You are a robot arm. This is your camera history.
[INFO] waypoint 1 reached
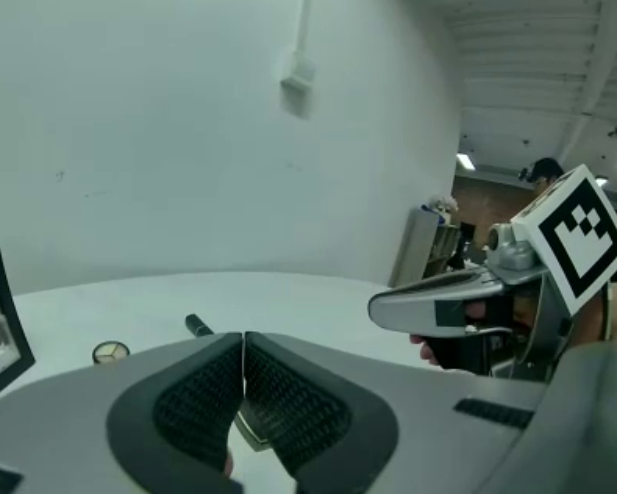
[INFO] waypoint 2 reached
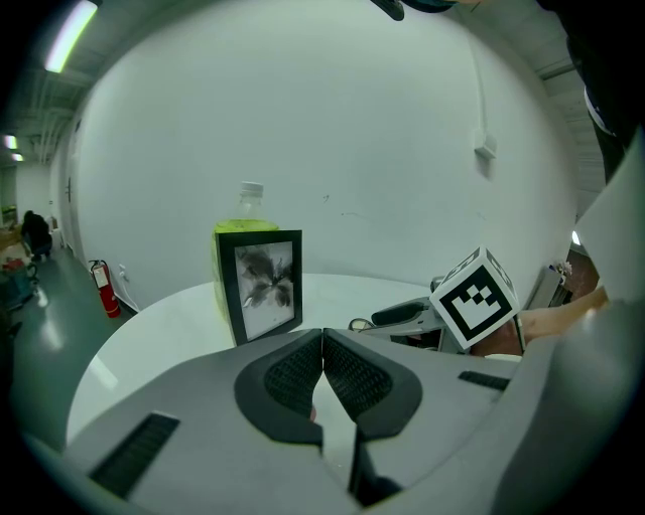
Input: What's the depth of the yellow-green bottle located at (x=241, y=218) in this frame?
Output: 0.187 meters
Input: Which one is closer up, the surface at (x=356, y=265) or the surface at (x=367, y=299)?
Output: the surface at (x=367, y=299)
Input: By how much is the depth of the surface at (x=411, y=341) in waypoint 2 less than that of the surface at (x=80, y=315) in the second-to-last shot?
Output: 0.109 meters
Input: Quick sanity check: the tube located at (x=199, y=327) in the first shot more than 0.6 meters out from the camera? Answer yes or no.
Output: no
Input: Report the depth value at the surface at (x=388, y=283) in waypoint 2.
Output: 0.473 meters
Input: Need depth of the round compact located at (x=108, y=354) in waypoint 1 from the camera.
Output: 0.224 meters
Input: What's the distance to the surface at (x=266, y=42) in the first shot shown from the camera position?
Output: 0.491 meters
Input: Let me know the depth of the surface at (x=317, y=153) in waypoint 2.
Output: 0.394 meters
